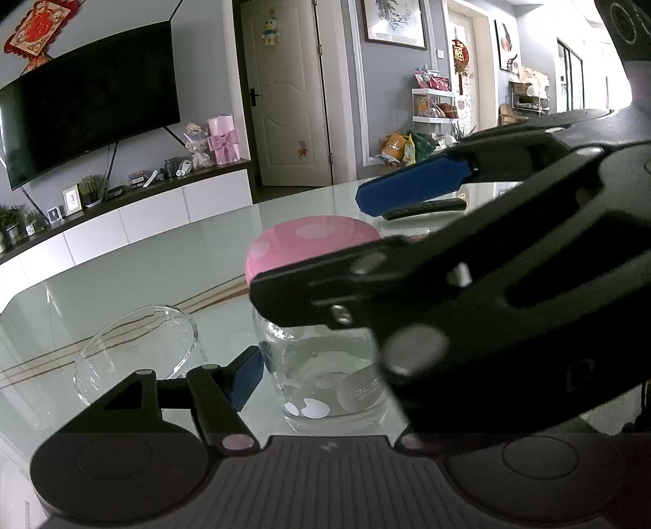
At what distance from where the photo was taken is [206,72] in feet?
4.558

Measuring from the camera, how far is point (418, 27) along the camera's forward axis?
176.7cm

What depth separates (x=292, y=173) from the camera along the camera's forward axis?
7.693 feet

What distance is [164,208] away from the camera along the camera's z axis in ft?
4.596

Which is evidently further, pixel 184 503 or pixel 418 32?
pixel 418 32

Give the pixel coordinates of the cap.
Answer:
(313,241)

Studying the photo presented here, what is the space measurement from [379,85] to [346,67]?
12.47 inches

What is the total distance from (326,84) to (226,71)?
0.719 m

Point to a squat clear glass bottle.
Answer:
[326,379]

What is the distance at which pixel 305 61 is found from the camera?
5.812ft

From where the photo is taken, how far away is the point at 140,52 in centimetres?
106.1

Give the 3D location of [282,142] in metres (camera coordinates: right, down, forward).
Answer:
(-0.363, -1.101, 2.225)

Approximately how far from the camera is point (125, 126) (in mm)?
1236

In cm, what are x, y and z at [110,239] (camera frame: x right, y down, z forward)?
(-114.7, -21.4, 128.6)

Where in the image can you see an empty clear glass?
(138,358)

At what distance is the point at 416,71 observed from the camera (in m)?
1.928

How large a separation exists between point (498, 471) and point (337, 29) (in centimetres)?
228.0

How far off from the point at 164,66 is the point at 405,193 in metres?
1.812

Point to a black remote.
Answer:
(423, 208)

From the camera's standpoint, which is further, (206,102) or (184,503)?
(206,102)
